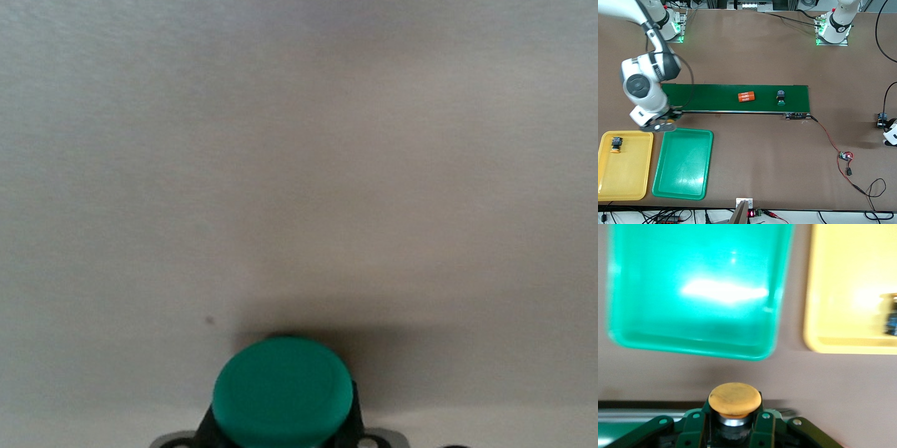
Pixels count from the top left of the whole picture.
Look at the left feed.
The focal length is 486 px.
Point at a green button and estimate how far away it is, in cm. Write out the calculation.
Location: (284, 396)
Edges: (231, 358), (332, 434)
Size in the image = sqrt((332 - 231)^2 + (434 - 358)^2) = 126 px
Physical size: about 3.5 cm
Distance = focal length * physical size / size in the image = 486 * 3.5 / 126 = 13.5 cm
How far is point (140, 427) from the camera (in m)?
0.17
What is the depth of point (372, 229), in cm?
12.6
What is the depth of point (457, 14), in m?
0.10
